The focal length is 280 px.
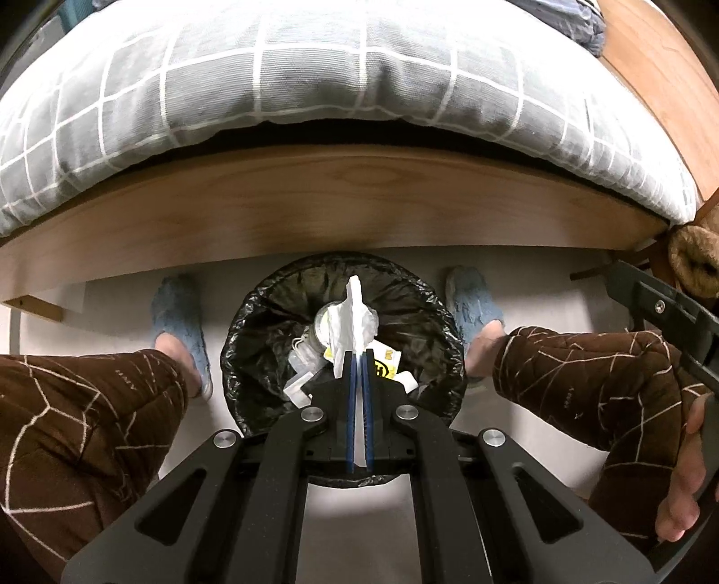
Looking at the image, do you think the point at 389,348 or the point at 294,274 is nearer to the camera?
the point at 294,274

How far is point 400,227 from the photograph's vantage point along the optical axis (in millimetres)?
292

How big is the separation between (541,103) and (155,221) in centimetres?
31.4

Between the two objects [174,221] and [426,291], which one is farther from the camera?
[426,291]

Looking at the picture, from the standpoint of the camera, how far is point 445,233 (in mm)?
322

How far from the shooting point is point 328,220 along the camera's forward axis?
25.8 centimetres

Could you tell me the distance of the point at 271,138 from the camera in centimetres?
15.4

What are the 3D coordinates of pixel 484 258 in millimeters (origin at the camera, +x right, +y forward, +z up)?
(326, 649, 95)

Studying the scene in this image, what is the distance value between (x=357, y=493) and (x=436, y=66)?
0.668 meters

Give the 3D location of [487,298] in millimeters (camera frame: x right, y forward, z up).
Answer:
(274, 536, -8)

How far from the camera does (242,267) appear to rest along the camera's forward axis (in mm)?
549

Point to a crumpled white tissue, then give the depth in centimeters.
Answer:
[353,314], 15.0 centimeters

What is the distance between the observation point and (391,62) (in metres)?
0.096

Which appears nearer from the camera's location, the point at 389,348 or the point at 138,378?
the point at 138,378

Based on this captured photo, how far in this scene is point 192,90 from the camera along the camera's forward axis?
8.3cm

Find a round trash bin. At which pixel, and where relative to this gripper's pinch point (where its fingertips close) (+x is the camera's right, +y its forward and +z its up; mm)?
(432, 314), offset (93, 200, 11)

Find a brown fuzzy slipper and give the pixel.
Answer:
(693, 260)

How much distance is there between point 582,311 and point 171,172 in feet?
3.360

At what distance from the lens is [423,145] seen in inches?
6.89

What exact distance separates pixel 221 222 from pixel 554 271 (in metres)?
0.869
